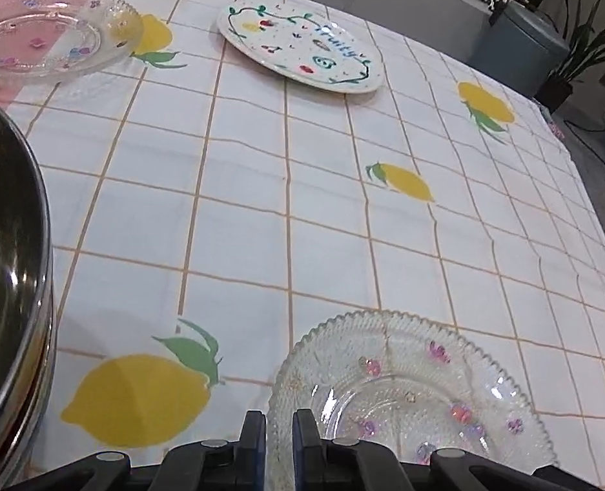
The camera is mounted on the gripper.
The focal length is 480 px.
(1) If you measured straight from the worktop at pixel 283,199 to the point at 323,175 with a ruler, what would you get?
(A) 58mm
(B) 26mm
(C) 39mm
Solution: (C) 39mm
(2) Estimate how far the point at 486,1 lies from the point at 89,438 in the physical scene.
(A) 525mm
(B) 1163mm
(C) 1730mm
(D) 782mm
Solution: (C) 1730mm
(3) Give me the depth of the worktop at pixel 283,199.
(A) 412mm
(B) 255mm
Solution: (B) 255mm
